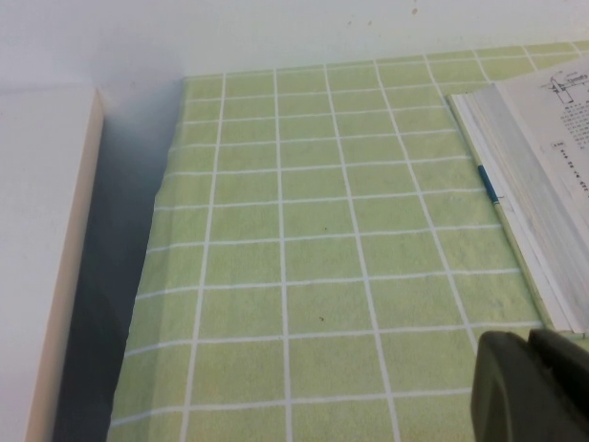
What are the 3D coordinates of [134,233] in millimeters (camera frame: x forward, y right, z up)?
(701, -194, -16)

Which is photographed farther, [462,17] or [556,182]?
[462,17]

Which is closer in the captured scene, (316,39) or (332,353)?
(332,353)

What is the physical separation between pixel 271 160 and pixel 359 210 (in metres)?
0.093

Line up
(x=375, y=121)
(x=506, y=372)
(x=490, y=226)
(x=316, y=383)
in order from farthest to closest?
(x=375, y=121) > (x=490, y=226) > (x=316, y=383) > (x=506, y=372)

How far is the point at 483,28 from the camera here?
0.584 meters

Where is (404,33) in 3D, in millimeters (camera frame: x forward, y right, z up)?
(579, 109, 186)

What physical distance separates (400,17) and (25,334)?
1.434ft

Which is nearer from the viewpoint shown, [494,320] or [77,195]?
[494,320]

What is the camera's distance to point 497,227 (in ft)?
1.223

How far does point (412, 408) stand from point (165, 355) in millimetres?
129

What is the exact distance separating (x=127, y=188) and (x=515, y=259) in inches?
17.80

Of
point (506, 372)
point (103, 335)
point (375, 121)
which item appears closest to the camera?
point (506, 372)

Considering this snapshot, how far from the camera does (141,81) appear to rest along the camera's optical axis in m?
0.577

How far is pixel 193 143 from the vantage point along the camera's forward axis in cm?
47.5

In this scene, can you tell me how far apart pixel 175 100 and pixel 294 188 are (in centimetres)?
23.8

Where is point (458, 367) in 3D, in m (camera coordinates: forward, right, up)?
(0.290, 0.082, -0.074)

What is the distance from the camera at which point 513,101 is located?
1.577 ft

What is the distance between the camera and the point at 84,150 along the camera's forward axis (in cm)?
49.2

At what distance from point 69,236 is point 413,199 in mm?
241

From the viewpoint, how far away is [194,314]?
0.327 m

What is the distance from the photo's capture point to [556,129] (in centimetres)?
43.3

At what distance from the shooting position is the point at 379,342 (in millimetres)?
305
